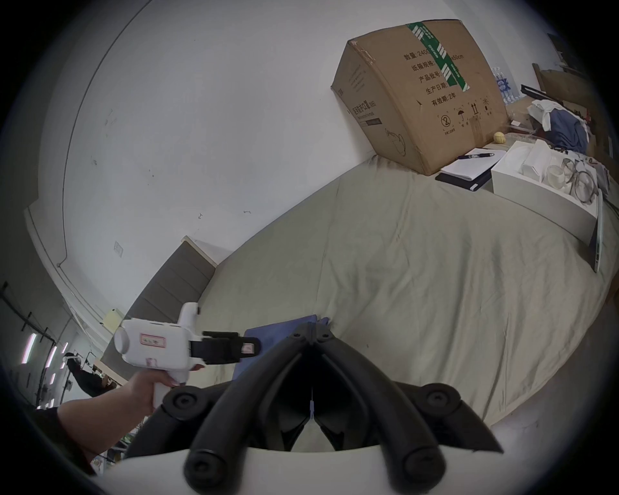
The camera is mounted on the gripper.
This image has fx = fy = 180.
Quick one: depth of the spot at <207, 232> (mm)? 1328
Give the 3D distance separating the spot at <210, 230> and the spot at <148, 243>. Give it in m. 0.851
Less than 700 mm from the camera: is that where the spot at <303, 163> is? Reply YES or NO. NO
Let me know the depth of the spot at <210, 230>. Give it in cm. 131.8
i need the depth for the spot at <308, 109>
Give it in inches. 34.5
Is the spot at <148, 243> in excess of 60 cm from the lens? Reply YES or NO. YES
